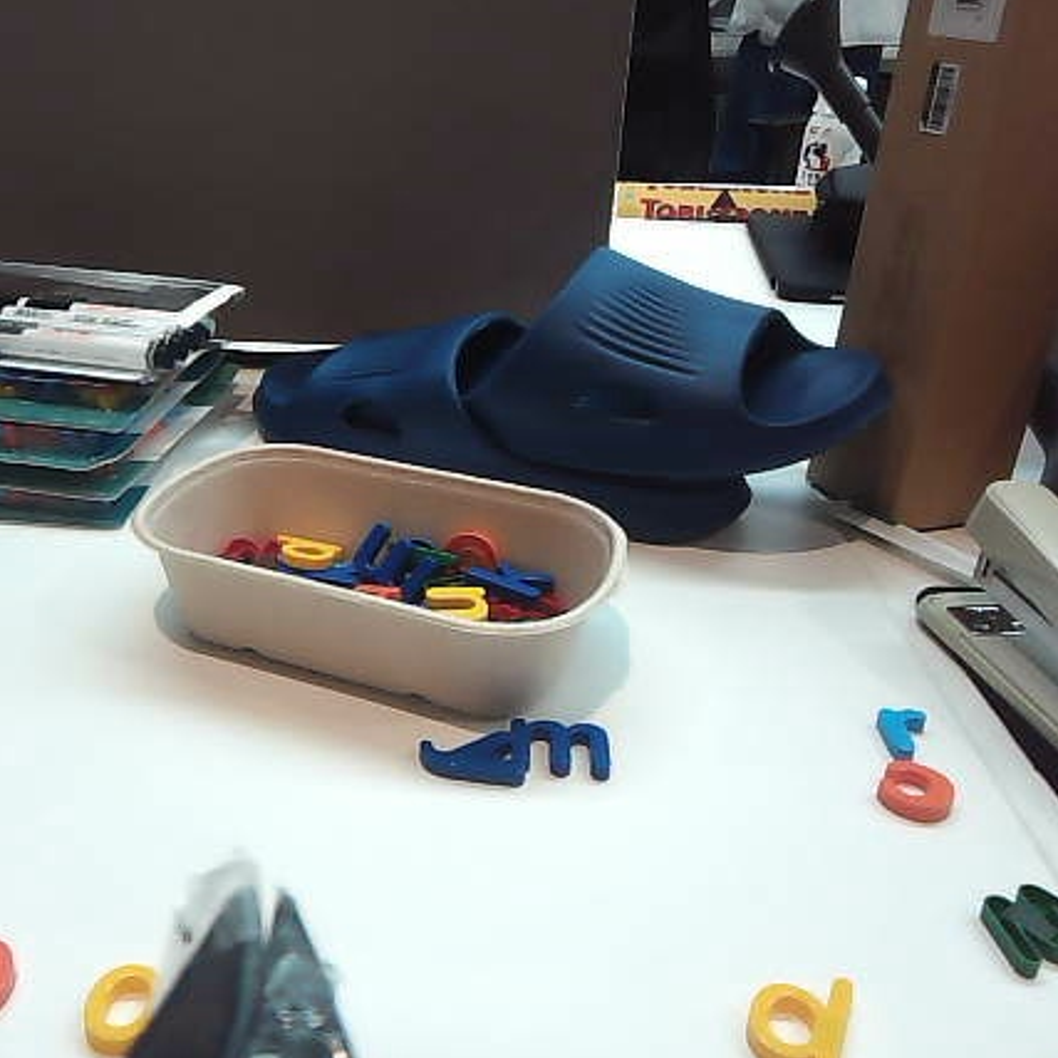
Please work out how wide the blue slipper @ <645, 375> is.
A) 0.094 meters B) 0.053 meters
A) 0.094 meters
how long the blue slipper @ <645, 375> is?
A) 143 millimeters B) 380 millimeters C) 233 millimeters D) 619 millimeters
A) 143 millimeters
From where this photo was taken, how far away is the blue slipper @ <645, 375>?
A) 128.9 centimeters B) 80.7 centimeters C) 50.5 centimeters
C) 50.5 centimeters
